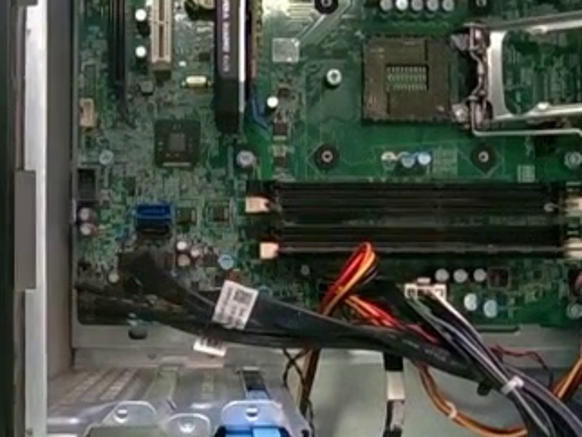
Am I right that pixel column 33, row 387 is closer to the camera than pixel column 541, row 98, or not? (Y/N) -> Y
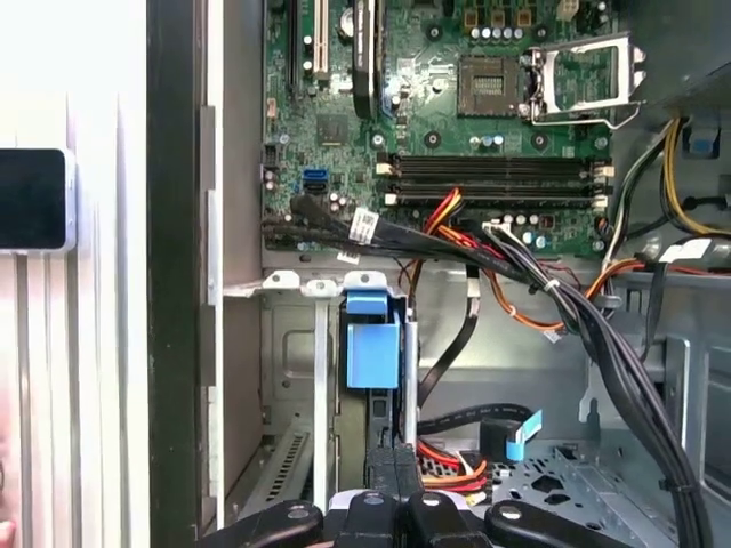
Am I right that pixel column 177, row 312 is closer to the camera than pixel column 571, row 31, or not? (Y/N) -> Y
